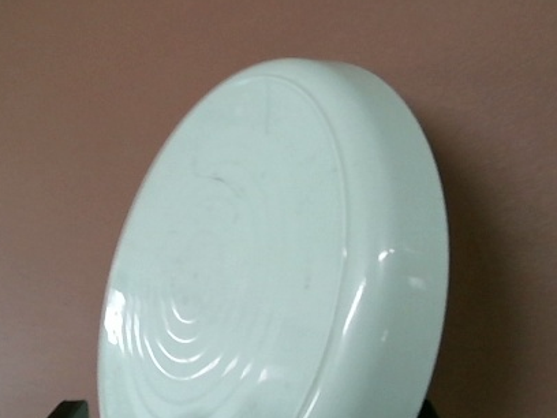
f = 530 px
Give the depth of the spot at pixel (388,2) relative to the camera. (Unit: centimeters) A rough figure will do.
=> 22 centimeters.
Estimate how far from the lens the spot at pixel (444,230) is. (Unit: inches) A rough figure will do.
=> 5 inches.
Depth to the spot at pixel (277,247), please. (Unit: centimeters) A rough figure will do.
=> 15 centimeters.
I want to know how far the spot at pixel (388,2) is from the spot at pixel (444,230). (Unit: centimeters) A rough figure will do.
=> 13 centimeters.
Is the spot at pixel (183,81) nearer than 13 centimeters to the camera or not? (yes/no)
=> No.
